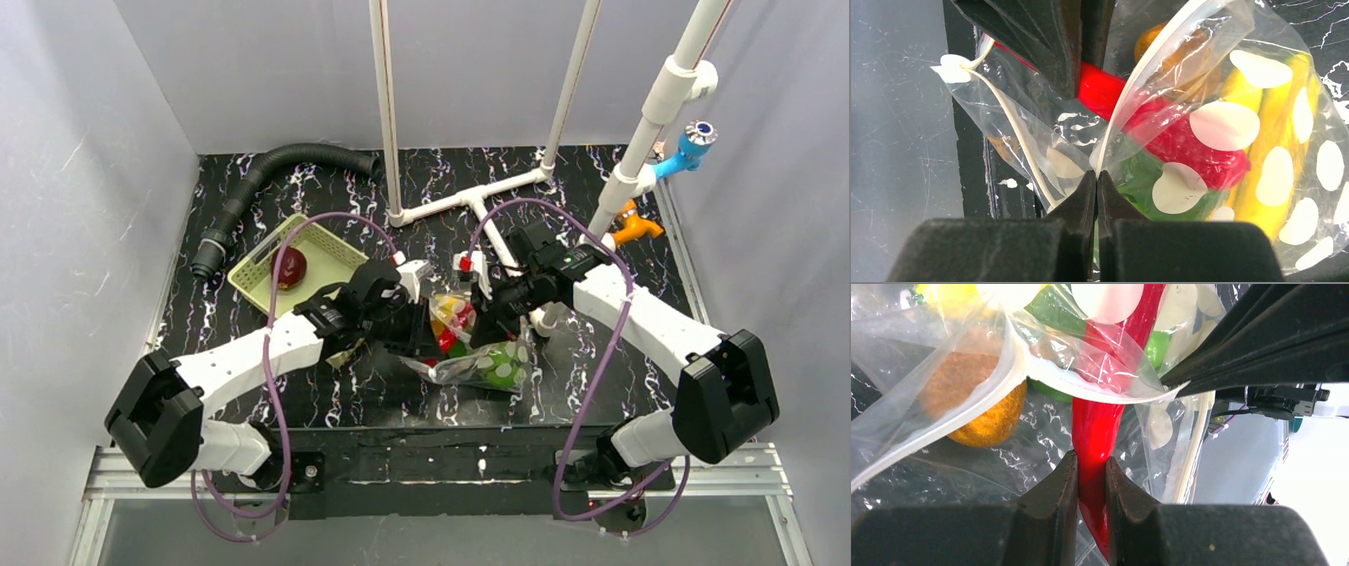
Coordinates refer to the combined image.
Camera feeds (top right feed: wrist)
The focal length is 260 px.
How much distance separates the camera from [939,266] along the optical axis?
0.03m

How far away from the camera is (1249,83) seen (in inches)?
4.56

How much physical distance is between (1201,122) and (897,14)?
50.1cm

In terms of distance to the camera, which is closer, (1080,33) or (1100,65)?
(1080,33)

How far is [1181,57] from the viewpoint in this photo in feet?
0.38

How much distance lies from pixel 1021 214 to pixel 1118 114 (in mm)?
250

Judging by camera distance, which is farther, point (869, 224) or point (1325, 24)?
point (869, 224)

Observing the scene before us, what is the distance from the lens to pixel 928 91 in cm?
37.6

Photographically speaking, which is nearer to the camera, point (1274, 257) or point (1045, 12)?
point (1274, 257)

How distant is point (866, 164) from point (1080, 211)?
1.728 ft

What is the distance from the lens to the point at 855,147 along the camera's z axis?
17.50 inches

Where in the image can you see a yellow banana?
[1272, 125]

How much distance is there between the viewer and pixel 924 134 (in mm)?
382

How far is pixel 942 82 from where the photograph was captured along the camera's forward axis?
0.36 metres

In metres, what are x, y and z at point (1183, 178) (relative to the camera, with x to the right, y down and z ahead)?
(0.040, 0.017, 0.124)

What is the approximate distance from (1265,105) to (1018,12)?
0.12 m

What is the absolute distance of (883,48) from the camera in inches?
16.18

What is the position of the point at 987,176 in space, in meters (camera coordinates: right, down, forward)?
(-0.151, 0.045, 0.339)
